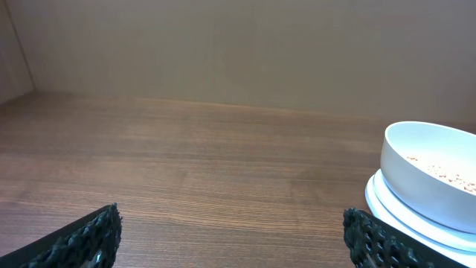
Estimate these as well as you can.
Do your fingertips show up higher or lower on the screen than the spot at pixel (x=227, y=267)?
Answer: higher
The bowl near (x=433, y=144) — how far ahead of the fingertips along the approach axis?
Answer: 24.2cm
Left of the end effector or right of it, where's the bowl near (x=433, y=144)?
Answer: right
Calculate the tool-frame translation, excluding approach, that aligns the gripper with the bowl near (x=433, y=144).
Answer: right by 29.0cm / down by 9.7cm
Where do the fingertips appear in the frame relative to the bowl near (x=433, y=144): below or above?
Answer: below
